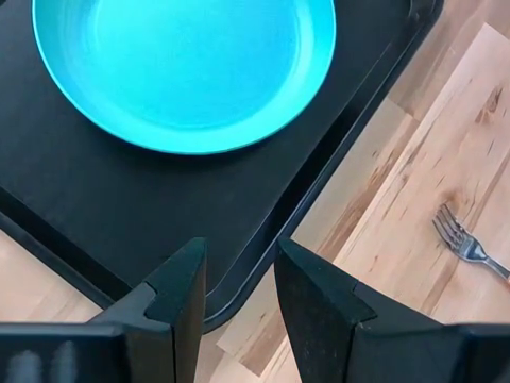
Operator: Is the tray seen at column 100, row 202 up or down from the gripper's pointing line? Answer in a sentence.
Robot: It's down in the gripper's frame.
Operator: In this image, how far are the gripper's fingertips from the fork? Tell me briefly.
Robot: Estimated at 0.307 m.
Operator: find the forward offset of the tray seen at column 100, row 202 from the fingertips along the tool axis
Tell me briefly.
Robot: Looks like 0.169 m.
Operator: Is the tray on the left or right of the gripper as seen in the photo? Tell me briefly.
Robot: From what I can see, left.
